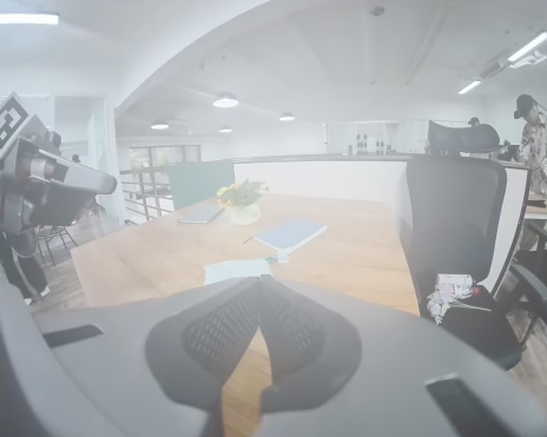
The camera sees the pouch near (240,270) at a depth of 0.37 m.
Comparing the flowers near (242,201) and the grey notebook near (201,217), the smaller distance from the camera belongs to the flowers.
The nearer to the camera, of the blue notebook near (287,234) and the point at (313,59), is the blue notebook near (287,234).
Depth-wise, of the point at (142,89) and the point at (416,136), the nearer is the point at (142,89).
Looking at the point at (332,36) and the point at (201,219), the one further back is the point at (332,36).
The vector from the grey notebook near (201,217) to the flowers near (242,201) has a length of 0.25 m.
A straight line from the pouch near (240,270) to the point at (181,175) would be 1.31 m long.
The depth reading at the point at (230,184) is 1.25 m.
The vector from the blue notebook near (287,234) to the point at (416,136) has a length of 6.20 m.
